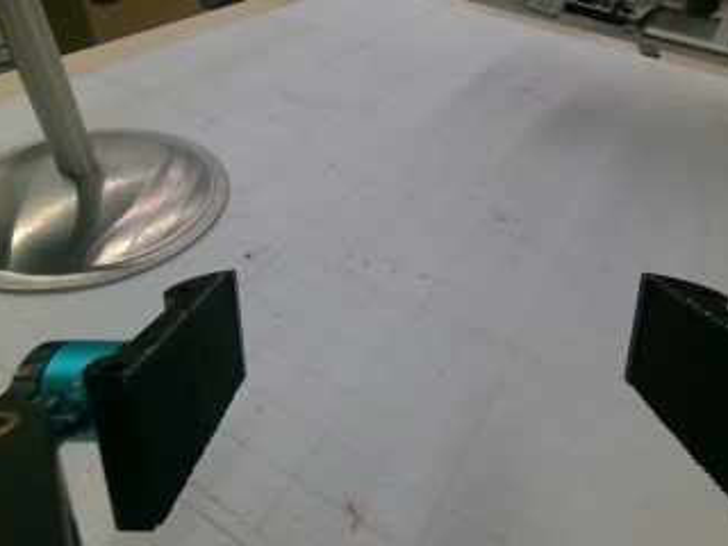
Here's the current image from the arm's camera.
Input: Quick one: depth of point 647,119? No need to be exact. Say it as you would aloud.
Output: Forty-three centimetres
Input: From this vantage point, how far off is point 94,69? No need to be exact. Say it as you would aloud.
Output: Forty-two centimetres
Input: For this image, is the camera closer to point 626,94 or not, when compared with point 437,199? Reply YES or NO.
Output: NO
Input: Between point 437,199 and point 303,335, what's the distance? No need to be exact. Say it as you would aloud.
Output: Fourteen centimetres
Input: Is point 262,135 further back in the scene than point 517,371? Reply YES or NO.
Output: YES
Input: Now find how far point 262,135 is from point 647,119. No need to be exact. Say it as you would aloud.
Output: Thirty-four centimetres
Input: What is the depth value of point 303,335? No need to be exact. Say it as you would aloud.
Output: Twenty-two centimetres
